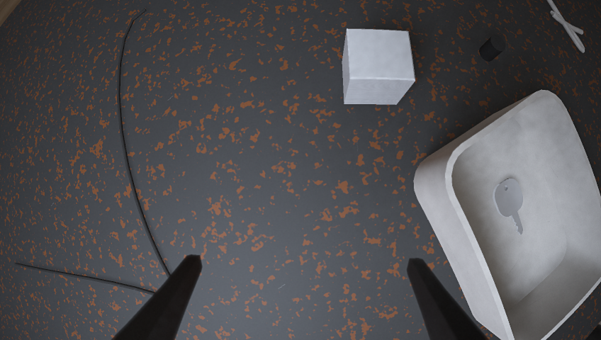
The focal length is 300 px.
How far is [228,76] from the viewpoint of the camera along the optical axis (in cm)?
22.4

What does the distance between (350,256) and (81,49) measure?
13.29 inches

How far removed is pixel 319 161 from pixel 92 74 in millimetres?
244

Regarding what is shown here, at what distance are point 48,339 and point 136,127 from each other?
0.285 metres

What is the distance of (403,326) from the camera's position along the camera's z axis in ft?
0.648

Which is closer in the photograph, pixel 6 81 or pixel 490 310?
pixel 490 310

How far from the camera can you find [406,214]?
205mm

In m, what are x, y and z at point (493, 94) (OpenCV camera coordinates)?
(0.163, -0.064, 0.208)

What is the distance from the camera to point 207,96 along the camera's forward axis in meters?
0.224

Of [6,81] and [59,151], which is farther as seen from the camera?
[6,81]

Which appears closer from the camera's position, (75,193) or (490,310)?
(490,310)

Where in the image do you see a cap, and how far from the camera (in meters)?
(492,47), 0.191 meters

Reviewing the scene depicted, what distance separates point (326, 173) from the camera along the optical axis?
21.2 centimetres

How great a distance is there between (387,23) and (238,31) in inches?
4.94

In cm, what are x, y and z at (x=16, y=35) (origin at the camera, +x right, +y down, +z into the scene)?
(-42.4, -20.2, 26.2)

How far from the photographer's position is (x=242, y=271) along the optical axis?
0.689 feet

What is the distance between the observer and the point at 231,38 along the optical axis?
0.747ft

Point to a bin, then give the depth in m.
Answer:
(547, 214), 0.192 m

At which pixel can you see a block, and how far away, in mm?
[376,66], 164 mm

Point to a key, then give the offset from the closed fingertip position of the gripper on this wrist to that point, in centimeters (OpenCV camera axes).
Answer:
[509, 200], offset (16.4, -0.6, 10.3)

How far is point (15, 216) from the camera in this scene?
233 millimetres
